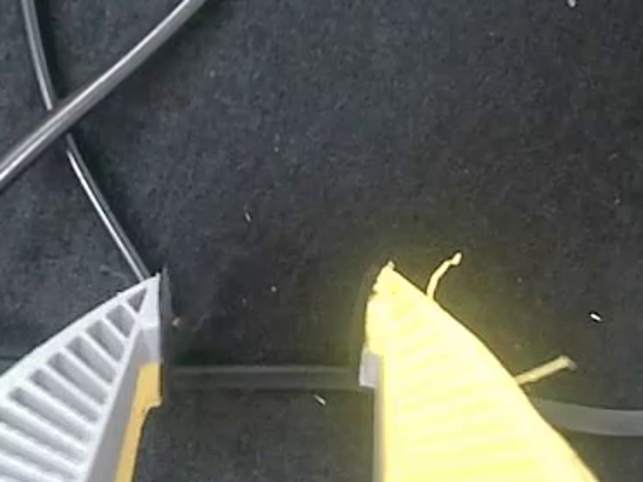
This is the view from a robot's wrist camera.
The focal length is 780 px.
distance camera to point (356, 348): 14.8 cm
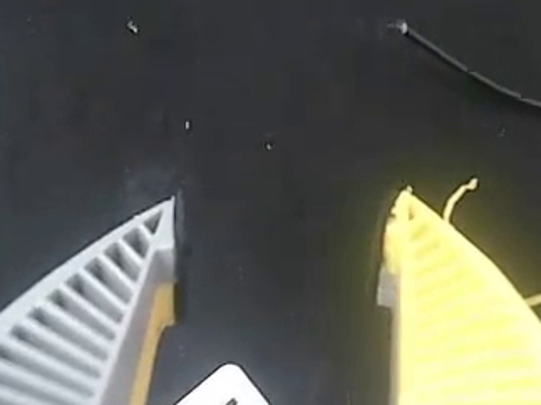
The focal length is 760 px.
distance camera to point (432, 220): 12.0 cm
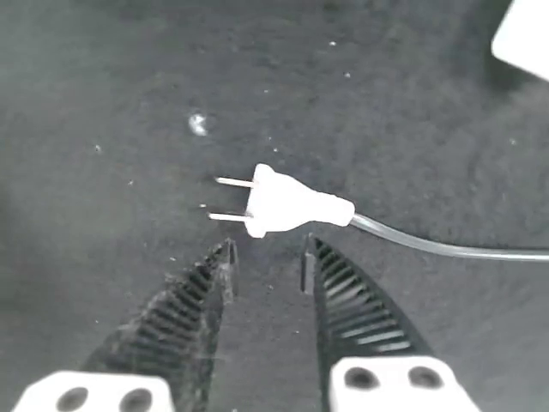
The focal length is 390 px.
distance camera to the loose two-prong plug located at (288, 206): 13.9 cm
